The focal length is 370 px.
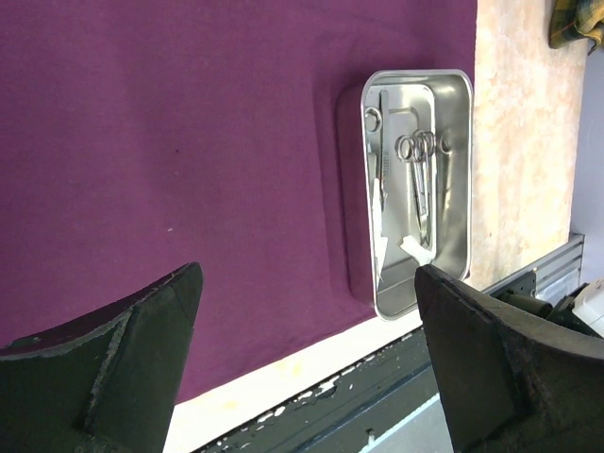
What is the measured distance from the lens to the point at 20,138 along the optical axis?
0.218 m

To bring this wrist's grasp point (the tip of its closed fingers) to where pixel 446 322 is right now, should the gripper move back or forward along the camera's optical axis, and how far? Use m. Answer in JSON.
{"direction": "back", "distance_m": 0.034}

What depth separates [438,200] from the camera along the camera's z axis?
447 mm

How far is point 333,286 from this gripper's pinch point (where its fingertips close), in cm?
23.5

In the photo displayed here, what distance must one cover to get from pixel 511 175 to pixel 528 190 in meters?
0.065

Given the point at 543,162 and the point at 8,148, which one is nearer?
the point at 8,148

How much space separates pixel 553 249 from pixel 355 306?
498 millimetres

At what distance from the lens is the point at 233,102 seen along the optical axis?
0.945 feet

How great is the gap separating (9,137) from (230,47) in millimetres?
158

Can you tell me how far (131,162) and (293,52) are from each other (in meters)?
0.161

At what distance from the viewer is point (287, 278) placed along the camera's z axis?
1.131ft

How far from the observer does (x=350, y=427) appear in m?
0.426

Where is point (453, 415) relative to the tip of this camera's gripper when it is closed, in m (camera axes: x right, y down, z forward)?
(0.044, 0.038, -0.038)

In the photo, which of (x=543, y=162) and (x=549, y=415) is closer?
(x=549, y=415)

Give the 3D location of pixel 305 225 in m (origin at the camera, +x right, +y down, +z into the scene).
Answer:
(-0.001, -0.002, 0.346)

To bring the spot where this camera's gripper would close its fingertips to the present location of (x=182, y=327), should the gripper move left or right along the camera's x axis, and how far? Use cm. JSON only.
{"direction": "left", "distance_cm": 4.4}

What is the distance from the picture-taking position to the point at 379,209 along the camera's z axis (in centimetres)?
39.3

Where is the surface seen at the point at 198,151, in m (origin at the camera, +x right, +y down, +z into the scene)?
(-0.082, -0.057, 0.279)

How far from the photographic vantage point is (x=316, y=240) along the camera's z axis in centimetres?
35.6

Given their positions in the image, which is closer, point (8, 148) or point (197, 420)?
point (8, 148)

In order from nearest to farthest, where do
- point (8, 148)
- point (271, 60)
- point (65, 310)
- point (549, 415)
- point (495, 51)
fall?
point (549, 415)
point (8, 148)
point (65, 310)
point (271, 60)
point (495, 51)

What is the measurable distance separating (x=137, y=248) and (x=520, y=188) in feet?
1.826

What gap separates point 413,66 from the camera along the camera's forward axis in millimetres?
391

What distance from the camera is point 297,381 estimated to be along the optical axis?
376 mm

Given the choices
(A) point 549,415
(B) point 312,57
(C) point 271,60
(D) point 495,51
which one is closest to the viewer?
(A) point 549,415

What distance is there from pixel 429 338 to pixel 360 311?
281 mm

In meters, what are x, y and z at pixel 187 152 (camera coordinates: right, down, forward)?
(-0.089, -0.056, 0.274)
